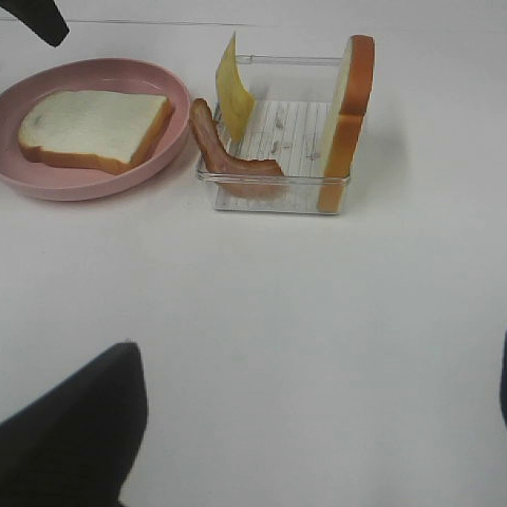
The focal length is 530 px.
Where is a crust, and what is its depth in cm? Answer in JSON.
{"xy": [85, 161], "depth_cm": 50.1}
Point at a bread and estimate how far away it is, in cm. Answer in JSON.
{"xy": [94, 129], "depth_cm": 51.7}
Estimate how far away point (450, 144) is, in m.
0.538
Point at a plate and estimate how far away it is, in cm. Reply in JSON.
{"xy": [39, 180], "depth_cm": 50.1}
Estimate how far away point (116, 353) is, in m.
0.108
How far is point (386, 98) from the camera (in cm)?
59.0
